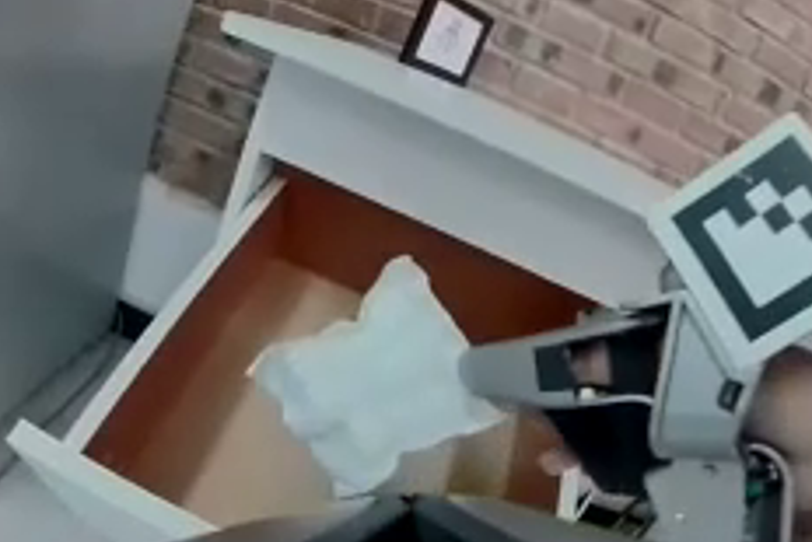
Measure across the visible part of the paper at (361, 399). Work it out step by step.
True span ≈ 10.6 cm
Edge pixels: (300, 442), (461, 330)
Span in the image = sqrt((461 - 300)^2 + (442 - 330)^2) = 196 px
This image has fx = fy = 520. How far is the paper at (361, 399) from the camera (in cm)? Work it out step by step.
Distance = focal length * true span / span in the image = 520 * 10.6 / 196 = 28.1 cm
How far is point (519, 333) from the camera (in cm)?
50.0
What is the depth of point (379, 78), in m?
0.309
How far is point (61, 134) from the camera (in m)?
0.620
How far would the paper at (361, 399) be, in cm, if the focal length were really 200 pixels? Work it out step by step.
Distance = focal length * true span / span in the image = 200 * 10.6 / 196 = 10.8 cm
